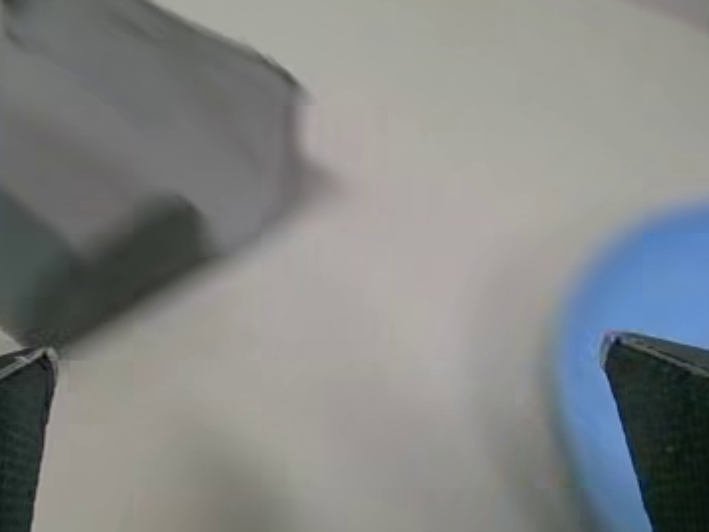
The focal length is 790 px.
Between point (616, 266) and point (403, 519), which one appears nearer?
point (403, 519)

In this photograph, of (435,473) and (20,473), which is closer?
(20,473)

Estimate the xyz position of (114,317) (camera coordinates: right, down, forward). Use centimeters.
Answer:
(-6.3, 1.4, 20.2)

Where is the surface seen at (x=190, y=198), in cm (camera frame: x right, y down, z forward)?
(-5.2, -2.1, 24.6)

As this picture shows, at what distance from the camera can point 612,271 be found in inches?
8.89

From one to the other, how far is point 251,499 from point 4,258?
0.086 meters

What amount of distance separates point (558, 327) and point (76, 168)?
155 mm

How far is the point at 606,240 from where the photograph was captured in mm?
263

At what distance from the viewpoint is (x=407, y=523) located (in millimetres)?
170

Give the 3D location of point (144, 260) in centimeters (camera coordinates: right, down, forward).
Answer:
(-5.6, -0.2, 20.7)

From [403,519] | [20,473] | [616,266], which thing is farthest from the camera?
[616,266]

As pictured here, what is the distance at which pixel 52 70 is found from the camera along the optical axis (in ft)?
0.949

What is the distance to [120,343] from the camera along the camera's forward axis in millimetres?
195

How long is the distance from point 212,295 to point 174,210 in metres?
0.026

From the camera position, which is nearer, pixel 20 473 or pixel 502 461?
pixel 20 473

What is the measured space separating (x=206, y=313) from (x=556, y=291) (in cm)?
10.2

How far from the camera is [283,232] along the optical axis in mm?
241

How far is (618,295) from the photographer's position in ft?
0.727

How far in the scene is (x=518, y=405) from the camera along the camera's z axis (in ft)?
0.660

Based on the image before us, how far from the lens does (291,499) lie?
16.8 centimetres

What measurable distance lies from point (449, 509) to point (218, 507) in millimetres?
51

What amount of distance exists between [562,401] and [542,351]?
3.3 centimetres

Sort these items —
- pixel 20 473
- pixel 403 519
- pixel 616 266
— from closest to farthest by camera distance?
pixel 20 473 → pixel 403 519 → pixel 616 266
